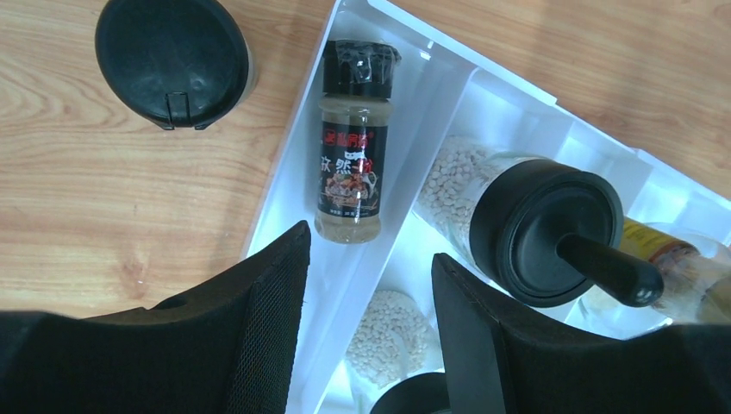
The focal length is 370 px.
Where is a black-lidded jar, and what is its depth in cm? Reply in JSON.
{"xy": [361, 62], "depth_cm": 18.0}
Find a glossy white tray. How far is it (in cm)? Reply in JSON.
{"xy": [460, 95], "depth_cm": 19.9}
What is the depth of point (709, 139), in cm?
30.6
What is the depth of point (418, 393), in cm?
17.7
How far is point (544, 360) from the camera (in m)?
0.054
